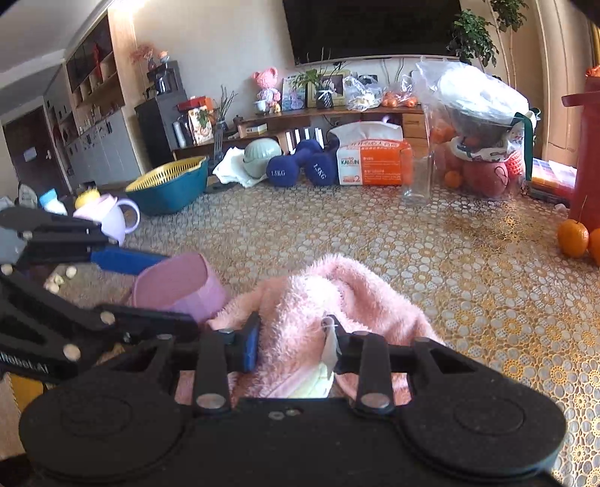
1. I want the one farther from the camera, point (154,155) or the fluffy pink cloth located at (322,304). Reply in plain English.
Of point (154,155) and the fluffy pink cloth located at (322,304), the more distant from the viewpoint is point (154,155).
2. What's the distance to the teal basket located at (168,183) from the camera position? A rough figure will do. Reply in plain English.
In this image, the depth of the teal basket located at (168,183) is roughly 47 centimetres.
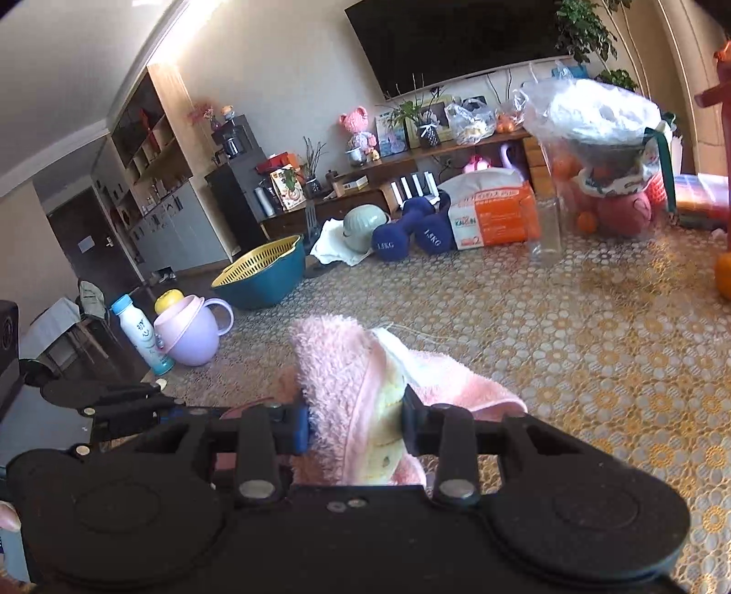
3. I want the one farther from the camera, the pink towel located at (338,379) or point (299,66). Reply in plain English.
Of the pink towel located at (338,379) and point (299,66), the more distant from the viewpoint is point (299,66).
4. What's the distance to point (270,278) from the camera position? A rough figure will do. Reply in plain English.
In this image, the depth of point (270,278) is roughly 56 centimetres.
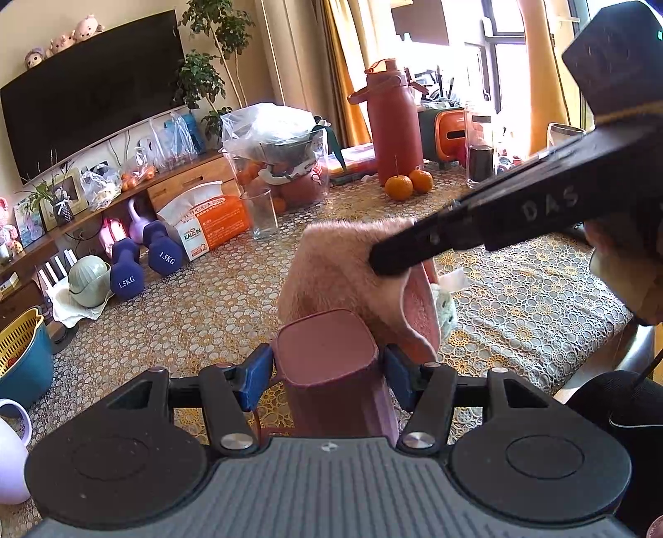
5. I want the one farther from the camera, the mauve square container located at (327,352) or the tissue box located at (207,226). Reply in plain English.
Of the mauve square container located at (327,352) and the tissue box located at (207,226), the more distant from the viewpoint is the tissue box.
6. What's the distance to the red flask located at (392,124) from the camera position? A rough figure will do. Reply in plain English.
In this image, the depth of the red flask located at (392,124) is roughly 54 centimetres.
